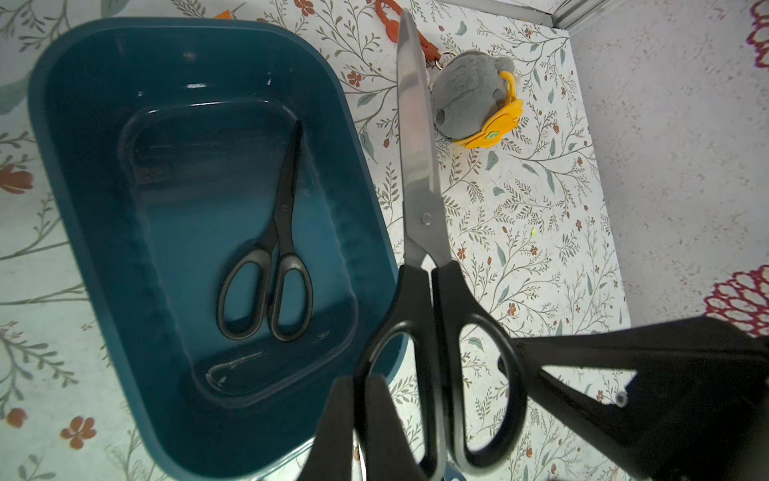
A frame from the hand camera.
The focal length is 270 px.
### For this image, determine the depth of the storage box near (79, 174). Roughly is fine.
0.15 metres.

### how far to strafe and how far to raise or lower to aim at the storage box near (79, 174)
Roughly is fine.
Left 0.16 metres; up 0.05 metres.

